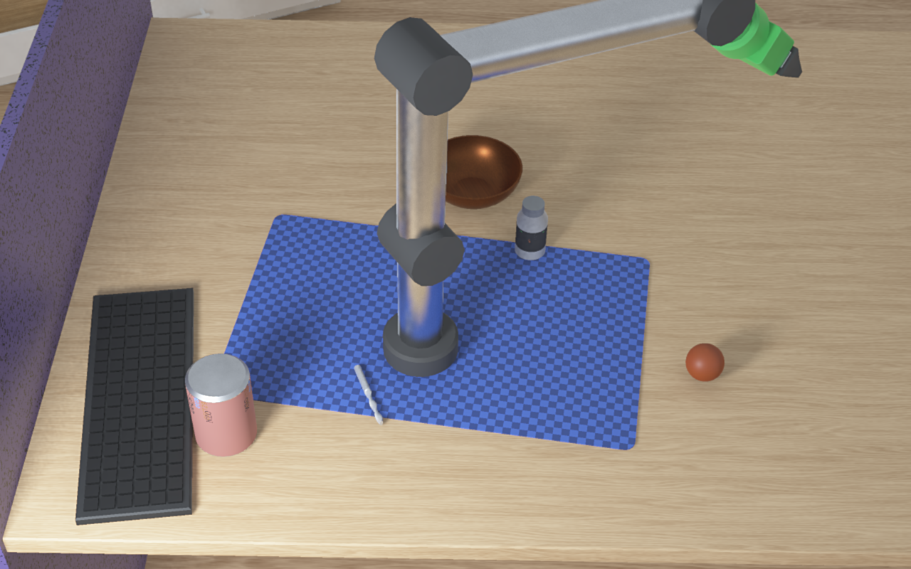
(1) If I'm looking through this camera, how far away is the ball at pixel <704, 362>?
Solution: About 170 centimetres.
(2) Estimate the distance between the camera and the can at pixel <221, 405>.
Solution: 156 centimetres or so.
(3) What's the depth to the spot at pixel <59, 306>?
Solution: Roughly 176 centimetres from the viewpoint.
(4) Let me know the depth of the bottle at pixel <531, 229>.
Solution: Looks like 183 centimetres.
